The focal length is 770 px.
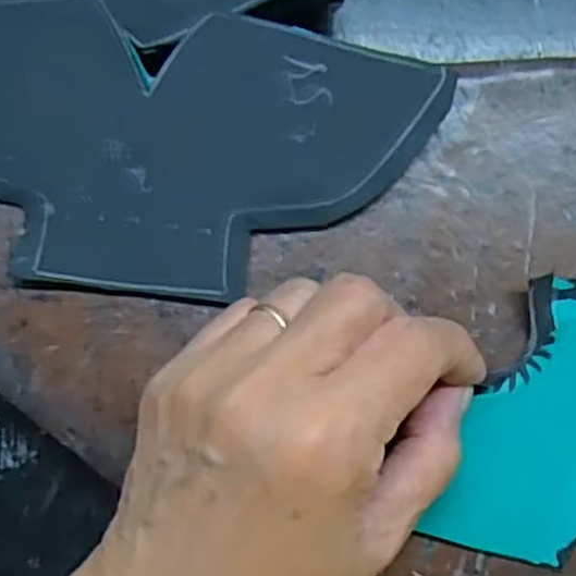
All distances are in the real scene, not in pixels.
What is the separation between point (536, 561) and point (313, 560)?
0.097 meters

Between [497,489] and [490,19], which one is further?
[490,19]

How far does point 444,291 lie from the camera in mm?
254

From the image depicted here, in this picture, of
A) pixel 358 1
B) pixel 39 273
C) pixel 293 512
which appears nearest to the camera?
pixel 293 512

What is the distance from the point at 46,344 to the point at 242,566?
10.1cm

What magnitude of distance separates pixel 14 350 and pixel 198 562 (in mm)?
96

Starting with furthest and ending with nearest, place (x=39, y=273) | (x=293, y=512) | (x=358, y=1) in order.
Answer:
(x=358, y=1), (x=39, y=273), (x=293, y=512)

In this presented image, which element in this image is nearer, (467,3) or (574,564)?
(574,564)

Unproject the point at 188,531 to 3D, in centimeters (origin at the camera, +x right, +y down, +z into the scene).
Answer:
(-2.6, 6.3, 19.4)

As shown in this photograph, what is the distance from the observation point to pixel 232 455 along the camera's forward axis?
186 millimetres

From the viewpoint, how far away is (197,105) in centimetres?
25.0

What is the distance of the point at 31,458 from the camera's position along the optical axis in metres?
0.261

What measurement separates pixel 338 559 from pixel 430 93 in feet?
0.482

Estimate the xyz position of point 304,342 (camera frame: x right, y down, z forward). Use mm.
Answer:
(4, 14, 200)

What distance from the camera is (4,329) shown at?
244 mm

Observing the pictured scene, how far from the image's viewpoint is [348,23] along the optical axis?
280mm

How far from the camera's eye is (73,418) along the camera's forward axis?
0.797ft

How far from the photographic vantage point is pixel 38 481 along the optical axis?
0.859 feet

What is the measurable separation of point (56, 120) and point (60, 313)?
60 millimetres

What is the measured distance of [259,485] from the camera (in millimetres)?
184

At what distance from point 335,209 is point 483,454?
94mm

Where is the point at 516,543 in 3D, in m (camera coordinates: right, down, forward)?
(0.076, 0.084, 0.246)

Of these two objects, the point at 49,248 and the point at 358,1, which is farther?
the point at 358,1
